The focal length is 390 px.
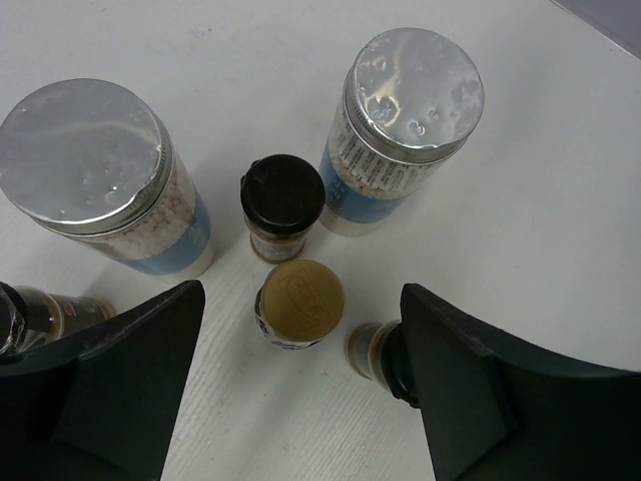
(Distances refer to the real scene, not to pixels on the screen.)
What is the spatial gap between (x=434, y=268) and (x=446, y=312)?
0.194 meters

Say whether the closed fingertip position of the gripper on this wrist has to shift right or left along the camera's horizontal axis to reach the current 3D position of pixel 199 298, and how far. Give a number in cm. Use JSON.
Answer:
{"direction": "left", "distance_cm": 3.8}

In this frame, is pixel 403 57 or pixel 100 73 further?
pixel 100 73

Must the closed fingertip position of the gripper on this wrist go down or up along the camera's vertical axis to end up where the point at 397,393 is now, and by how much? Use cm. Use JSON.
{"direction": "down", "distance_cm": 4.9}

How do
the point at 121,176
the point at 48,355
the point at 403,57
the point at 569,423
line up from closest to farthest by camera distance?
the point at 569,423, the point at 48,355, the point at 121,176, the point at 403,57

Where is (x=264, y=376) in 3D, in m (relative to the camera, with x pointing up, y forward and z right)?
(-0.088, 0.266, -0.035)

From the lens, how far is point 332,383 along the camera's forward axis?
10.64 inches

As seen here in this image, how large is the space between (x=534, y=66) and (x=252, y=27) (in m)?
0.252

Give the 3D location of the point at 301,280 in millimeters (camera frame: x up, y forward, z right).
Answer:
(-11, 129, -5)

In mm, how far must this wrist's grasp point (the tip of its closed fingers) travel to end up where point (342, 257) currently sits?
143

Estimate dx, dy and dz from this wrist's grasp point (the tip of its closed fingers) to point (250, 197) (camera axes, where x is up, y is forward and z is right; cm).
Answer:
(4.0, 3.5, -2.5)

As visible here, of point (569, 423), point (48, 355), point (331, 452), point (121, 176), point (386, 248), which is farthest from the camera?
point (386, 248)

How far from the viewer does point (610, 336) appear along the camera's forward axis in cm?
30.3

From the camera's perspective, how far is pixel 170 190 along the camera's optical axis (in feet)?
0.515

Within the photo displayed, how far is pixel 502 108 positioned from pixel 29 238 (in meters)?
0.382

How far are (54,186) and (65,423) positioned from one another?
3.64 inches

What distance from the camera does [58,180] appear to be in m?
0.131

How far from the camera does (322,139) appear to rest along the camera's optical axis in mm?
308

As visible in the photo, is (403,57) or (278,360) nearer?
(403,57)

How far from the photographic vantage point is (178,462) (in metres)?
0.248

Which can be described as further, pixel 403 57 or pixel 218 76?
pixel 218 76

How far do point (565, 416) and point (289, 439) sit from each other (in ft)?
0.780

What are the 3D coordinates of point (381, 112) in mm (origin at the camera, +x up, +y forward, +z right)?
(52, 152, 25)

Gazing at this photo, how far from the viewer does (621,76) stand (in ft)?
1.177

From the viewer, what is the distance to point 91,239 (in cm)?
14.5

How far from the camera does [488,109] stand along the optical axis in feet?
1.094

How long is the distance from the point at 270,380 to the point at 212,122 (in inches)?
7.70
